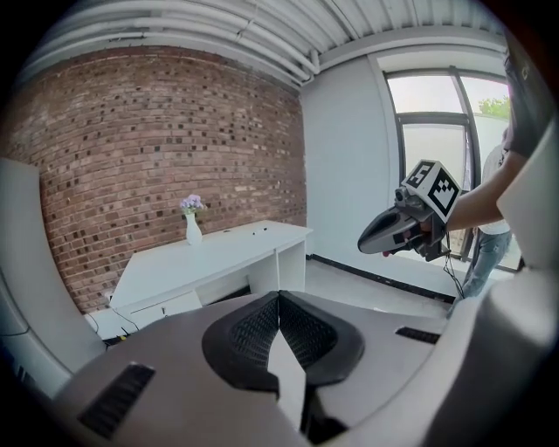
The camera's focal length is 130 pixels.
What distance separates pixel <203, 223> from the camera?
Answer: Around 103.0 cm
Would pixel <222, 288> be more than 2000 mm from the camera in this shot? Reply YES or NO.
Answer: NO
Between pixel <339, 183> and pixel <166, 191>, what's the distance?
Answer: Around 177.7 cm
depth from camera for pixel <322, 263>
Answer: Around 190.6 cm
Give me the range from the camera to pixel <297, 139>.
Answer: Around 161.2 cm
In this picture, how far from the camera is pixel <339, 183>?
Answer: Around 153.8 cm
